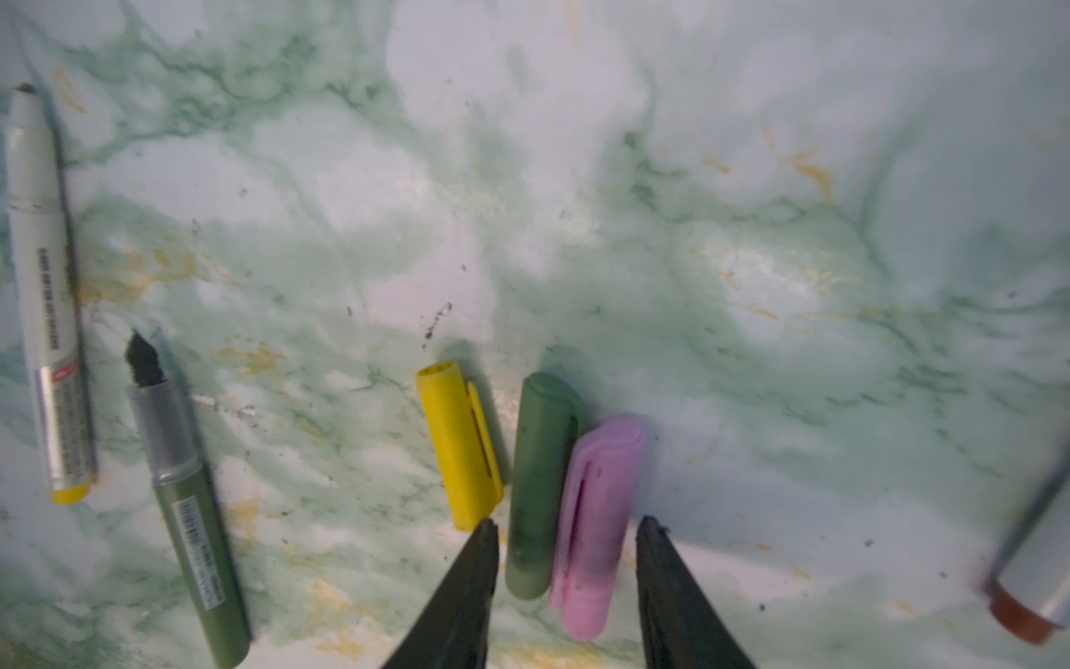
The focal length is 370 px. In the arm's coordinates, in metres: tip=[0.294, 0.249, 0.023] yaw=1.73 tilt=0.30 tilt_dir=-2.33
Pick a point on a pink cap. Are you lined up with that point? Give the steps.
Pink cap: at (597, 522)
Where the gripper would land: (562, 531)
Error right in the image ~ 0.009 m
Error up in the image ~ 0.007 m
Image right, in the arm's axes = (cos(yaw), sin(yaw)) = (cos(1.73), sin(1.73)) = (-0.159, 0.987)
Image up, in the arm's axes = (-sin(yaw), cos(yaw)) = (-0.987, -0.159)
Move = error right * image right + error up * image up = 0.009 * (-0.159, 0.987) + 0.007 * (-0.987, -0.159) = (-0.008, 0.008) m
Target = tip + move = (0.294, 0.249) + (-0.008, 0.008) = (0.286, 0.257) m
Length of the move = sqrt((-0.008)**2 + 0.008**2) = 0.011 m
Lined up (within 0.02 m)? 0.011 < 0.02, so yes
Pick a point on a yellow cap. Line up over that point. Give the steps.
Yellow cap: at (460, 446)
Where the gripper would land: (562, 531)
Error right in the image ~ -0.025 m
Error up in the image ~ 0.020 m
Image right, in the arm's axes = (cos(yaw), sin(yaw)) = (cos(1.73), sin(1.73)) = (-0.159, 0.987)
Image up, in the arm's axes = (-sin(yaw), cos(yaw)) = (-0.987, -0.159)
Move = error right * image right + error up * image up = -0.025 * (-0.159, 0.987) + 0.020 * (-0.987, -0.159) = (-0.016, -0.028) m
Target = tip + move = (0.294, 0.249) + (-0.016, -0.028) = (0.278, 0.221) m
Length of the move = sqrt((-0.016)**2 + (-0.028)**2) = 0.032 m
Already lined up (within 0.02 m)? 0.032 >= 0.02, so no
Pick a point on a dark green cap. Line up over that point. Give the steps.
Dark green cap: at (541, 481)
Where the gripper would land: (562, 531)
Error right in the image ~ -0.005 m
Error up in the image ~ 0.014 m
Image right, in the arm's axes = (cos(yaw), sin(yaw)) = (cos(1.73), sin(1.73)) = (-0.159, 0.987)
Image up, in the arm's axes = (-sin(yaw), cos(yaw)) = (-0.987, -0.159)
Move = error right * image right + error up * image up = -0.005 * (-0.159, 0.987) + 0.014 * (-0.987, -0.159) = (-0.013, -0.007) m
Target = tip + move = (0.294, 0.249) + (-0.013, -0.007) = (0.281, 0.242) m
Length of the move = sqrt((-0.013)**2 + (-0.007)**2) = 0.015 m
Already lined up (within 0.02 m)? 0.015 < 0.02, so yes
